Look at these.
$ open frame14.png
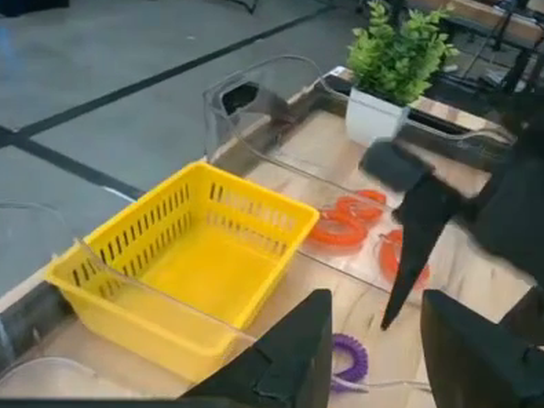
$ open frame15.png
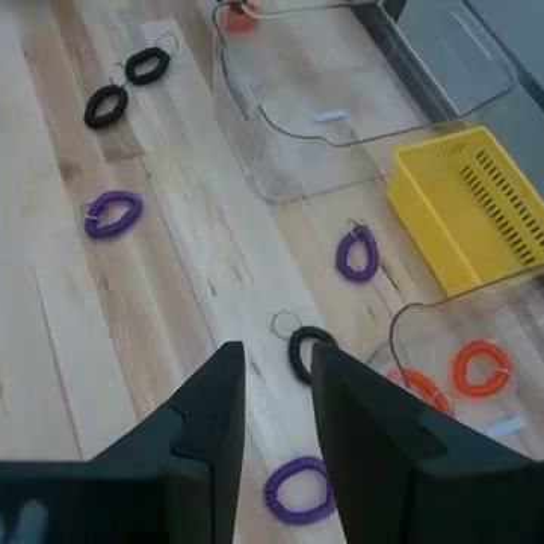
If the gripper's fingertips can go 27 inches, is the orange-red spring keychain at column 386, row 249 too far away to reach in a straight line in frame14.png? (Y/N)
N.
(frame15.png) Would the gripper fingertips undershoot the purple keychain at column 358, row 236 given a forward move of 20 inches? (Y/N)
N.
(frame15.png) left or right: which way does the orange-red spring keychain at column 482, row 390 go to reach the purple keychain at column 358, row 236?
Left.
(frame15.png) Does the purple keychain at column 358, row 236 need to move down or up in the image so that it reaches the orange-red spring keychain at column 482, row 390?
Down.
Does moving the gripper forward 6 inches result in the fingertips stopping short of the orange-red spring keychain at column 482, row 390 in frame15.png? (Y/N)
Y.
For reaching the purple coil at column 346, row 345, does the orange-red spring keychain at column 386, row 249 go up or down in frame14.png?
Down.
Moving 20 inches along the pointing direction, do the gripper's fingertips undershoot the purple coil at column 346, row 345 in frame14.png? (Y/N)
N.
